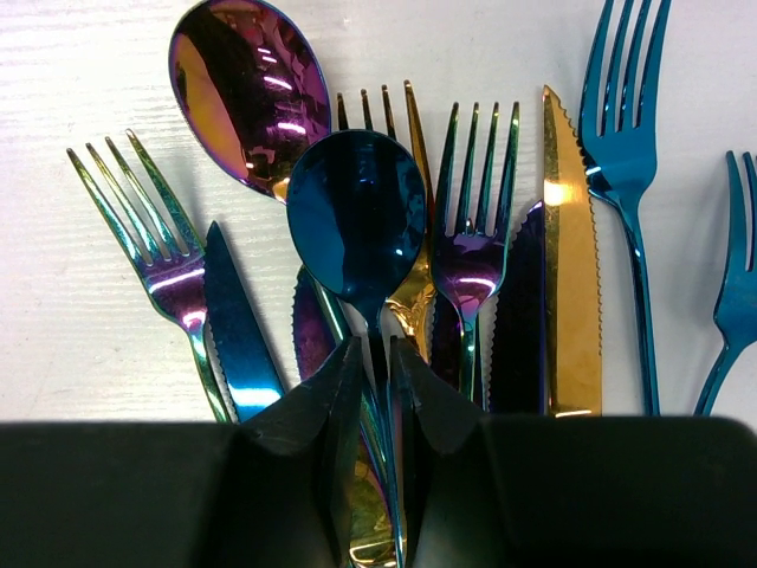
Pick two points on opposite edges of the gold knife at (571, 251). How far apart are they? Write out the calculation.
Real size ≈ 1.6 cm
Opposite edges: (545, 251), (596, 251)
Size in the image = 596 − 545 = 51 px
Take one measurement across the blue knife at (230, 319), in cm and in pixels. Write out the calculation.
Real size ≈ 1.5 cm
Opposite edges: (211, 327), (253, 312)
Size in the image = √((253 − 211)² + (327 − 312)²) = 45 px
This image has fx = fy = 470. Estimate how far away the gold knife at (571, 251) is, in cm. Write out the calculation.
Depth = focal length × real size / size in the image = 470 × 1.6 / 51 = 14.7 cm
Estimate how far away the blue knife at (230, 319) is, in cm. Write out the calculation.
Depth = focal length × real size / size in the image = 470 × 1.5 / 45 = 15.7 cm
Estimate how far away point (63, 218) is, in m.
0.143
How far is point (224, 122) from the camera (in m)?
0.122
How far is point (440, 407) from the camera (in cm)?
8.7
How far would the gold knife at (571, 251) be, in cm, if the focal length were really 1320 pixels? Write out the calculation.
Depth = focal length × real size / size in the image = 1320 × 1.6 / 51 = 41.4 cm
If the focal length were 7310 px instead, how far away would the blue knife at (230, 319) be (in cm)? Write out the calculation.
Depth = focal length × real size / size in the image = 7310 × 1.5 / 45 = 243.7 cm
